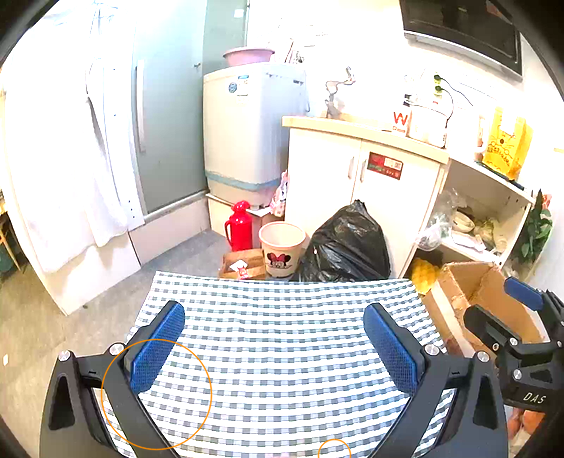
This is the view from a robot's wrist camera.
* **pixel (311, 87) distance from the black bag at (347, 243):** 1010 millimetres.
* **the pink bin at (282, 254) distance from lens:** 1045 millimetres.
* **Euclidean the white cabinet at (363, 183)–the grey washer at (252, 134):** 554 millimetres.
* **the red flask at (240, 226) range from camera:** 1079 millimetres.
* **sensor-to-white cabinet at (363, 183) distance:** 836 millimetres.
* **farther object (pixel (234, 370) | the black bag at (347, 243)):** The black bag at (347, 243).
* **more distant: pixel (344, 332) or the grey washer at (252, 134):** The grey washer at (252, 134).
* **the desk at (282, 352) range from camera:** 305 millimetres.
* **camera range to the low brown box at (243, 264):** 877 millimetres.
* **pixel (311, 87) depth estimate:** 1101 millimetres.
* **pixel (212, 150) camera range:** 1150 millimetres.
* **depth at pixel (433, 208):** 692 millimetres.
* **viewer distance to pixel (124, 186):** 914 millimetres.
